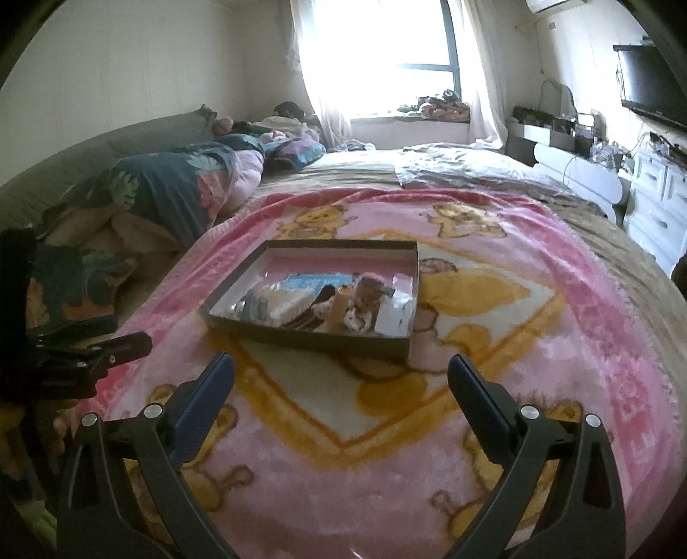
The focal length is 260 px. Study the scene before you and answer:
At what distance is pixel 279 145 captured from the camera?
1.33 metres

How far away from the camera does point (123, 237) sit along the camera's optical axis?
1.711 ft

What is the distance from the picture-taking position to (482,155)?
4.216 feet

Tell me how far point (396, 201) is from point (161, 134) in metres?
1.72

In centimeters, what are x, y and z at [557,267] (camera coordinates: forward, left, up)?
(36.9, -40.4, 2.8)

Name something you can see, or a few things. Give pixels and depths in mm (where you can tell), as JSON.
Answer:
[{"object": "bright window", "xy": [386, 47]}, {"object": "shallow dark box", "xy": [309, 341], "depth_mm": 305}]

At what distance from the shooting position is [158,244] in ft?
1.92

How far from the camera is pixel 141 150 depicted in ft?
3.76

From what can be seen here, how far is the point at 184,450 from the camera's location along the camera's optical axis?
61mm

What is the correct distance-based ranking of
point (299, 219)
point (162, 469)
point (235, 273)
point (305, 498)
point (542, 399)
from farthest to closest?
1. point (299, 219)
2. point (235, 273)
3. point (542, 399)
4. point (305, 498)
5. point (162, 469)

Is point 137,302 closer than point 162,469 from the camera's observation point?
No

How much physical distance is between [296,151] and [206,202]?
2.872 feet

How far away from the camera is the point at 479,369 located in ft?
0.84

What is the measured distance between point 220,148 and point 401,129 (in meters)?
2.32

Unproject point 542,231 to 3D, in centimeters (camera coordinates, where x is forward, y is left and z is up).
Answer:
(48.1, -47.6, 12.0)

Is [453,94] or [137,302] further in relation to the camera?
[453,94]

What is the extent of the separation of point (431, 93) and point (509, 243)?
9.544 ft

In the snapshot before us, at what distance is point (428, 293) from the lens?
0.38 meters
